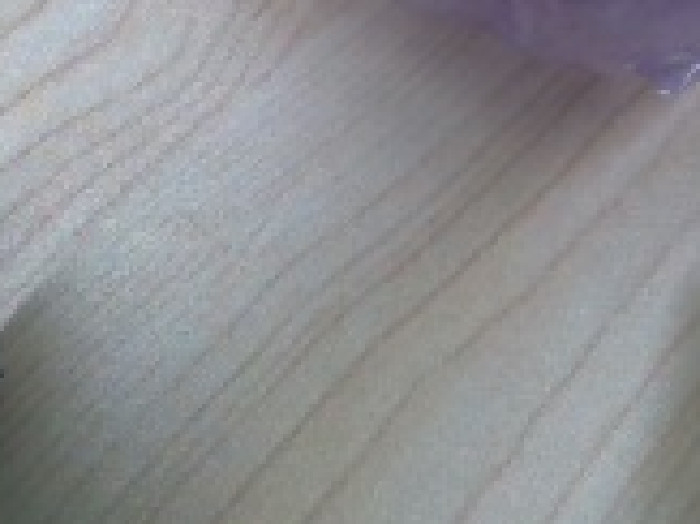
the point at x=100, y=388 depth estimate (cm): 10
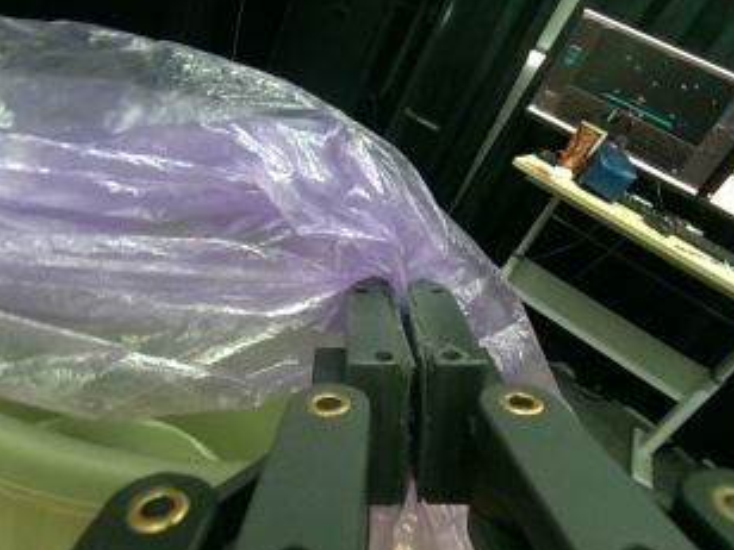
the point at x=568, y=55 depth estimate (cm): 168
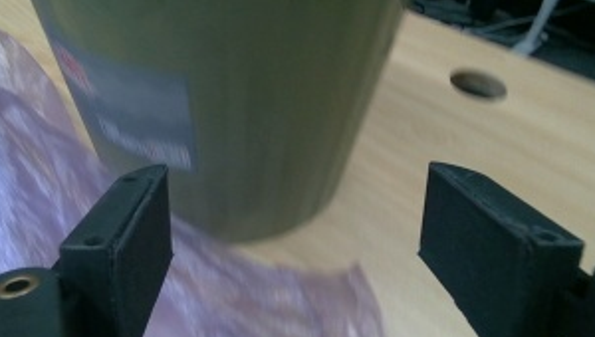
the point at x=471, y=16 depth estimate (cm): 200
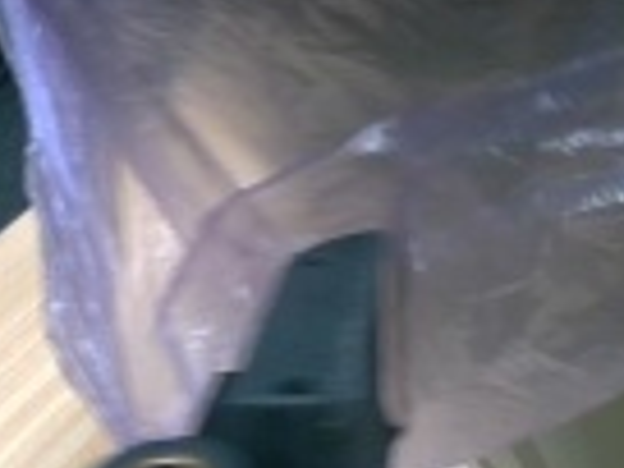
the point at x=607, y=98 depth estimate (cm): 9
